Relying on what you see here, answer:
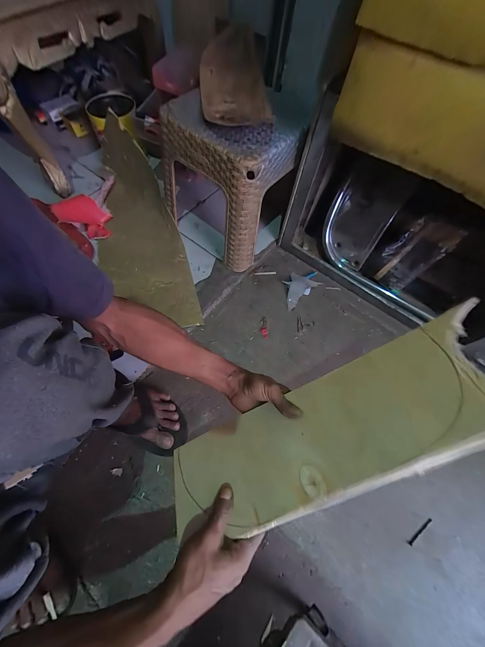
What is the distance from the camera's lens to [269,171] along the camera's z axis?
0.552m

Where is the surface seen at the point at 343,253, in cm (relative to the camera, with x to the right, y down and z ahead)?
(31.5, -21.5, 79.5)

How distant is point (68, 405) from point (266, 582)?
1.777 ft

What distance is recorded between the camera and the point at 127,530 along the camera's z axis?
1.464 feet

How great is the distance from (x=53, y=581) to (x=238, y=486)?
40.2cm

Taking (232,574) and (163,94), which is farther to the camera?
(163,94)

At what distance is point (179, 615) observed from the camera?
0.227 m

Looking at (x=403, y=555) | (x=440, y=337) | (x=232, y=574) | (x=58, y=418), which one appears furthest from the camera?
(x=403, y=555)

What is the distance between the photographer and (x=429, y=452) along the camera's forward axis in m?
0.276

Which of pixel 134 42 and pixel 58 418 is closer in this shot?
pixel 58 418

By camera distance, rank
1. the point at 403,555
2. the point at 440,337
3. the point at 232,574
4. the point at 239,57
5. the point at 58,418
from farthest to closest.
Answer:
the point at 239,57
the point at 403,555
the point at 440,337
the point at 232,574
the point at 58,418

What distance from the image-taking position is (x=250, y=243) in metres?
0.668

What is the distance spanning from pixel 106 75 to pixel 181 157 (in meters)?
0.618

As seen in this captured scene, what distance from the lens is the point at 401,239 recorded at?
26.17 inches

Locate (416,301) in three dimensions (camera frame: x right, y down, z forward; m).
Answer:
(0.483, -0.058, 0.706)

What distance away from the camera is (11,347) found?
152mm

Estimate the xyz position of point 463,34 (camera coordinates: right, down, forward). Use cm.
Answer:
(38.8, -50.8, 48.1)

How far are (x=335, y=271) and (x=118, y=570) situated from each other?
871 mm

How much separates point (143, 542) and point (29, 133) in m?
0.979

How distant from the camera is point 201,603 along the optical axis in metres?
0.237

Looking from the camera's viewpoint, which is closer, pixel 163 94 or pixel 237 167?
pixel 237 167

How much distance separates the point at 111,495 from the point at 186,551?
31.0 cm

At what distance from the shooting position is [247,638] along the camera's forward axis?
1.294 feet
